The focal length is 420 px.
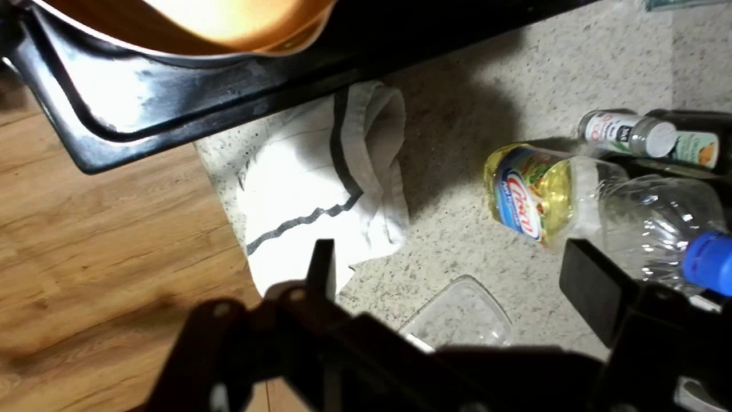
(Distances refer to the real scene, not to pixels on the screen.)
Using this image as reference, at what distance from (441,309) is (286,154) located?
1.066 ft

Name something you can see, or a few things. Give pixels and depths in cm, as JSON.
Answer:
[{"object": "stove", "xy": [229, 111], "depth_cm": 38.0}, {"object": "counter", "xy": [445, 252], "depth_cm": 57.1}]

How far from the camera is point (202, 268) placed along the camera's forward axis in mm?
1418

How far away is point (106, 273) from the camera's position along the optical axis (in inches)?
51.85

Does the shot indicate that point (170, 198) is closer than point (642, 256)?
No

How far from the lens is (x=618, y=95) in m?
0.569

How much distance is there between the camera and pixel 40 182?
1.175m

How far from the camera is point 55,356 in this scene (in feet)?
4.413

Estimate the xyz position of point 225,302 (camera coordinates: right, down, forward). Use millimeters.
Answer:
(-37, 25, 108)

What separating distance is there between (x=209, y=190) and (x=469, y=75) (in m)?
1.068

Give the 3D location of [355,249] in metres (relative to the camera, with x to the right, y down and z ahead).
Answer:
(-0.016, 0.050, 0.492)

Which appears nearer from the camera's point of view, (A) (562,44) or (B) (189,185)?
(A) (562,44)

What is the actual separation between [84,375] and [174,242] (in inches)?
21.45

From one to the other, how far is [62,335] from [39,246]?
30.8 centimetres

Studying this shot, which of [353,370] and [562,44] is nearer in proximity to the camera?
[353,370]

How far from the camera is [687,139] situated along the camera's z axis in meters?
0.522

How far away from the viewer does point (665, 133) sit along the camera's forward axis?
1.557 feet

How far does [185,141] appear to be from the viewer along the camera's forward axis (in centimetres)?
37.4
